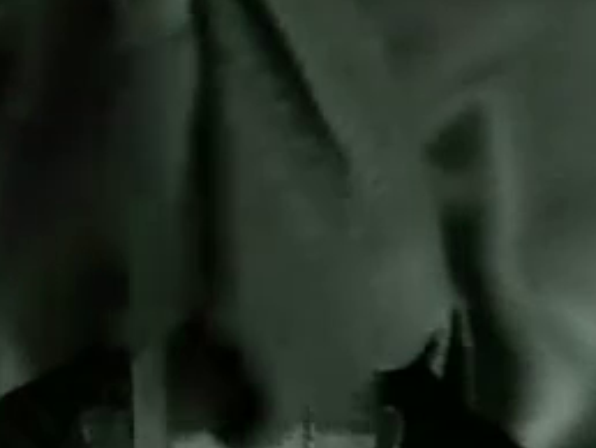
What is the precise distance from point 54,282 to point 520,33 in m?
0.057

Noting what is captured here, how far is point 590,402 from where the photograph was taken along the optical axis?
0.126m

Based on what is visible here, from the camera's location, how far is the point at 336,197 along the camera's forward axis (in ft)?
0.364

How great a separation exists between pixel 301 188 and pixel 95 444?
38 millimetres

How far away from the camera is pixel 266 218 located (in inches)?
4.35

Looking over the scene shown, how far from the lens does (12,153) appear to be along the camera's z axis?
0.366 feet

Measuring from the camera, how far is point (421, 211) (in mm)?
115

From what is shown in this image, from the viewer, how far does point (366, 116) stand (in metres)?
0.109

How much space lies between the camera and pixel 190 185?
0.110 m

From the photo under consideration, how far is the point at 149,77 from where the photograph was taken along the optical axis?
0.345 ft

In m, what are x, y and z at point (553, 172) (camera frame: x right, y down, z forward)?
(0.027, -0.005, 0.114)

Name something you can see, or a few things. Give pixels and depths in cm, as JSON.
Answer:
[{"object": "shirt", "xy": [215, 142], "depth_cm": 10.8}]

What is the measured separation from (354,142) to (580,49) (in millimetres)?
24

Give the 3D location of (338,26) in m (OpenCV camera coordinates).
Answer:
(0.004, -0.020, 0.106)
